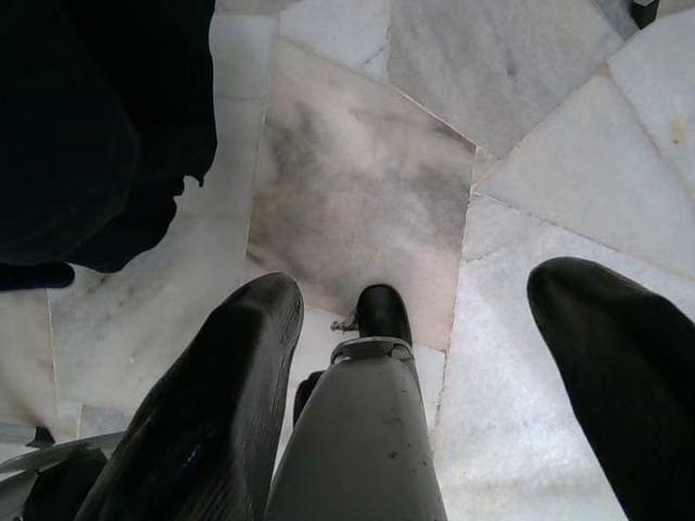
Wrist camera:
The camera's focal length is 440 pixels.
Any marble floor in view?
yes
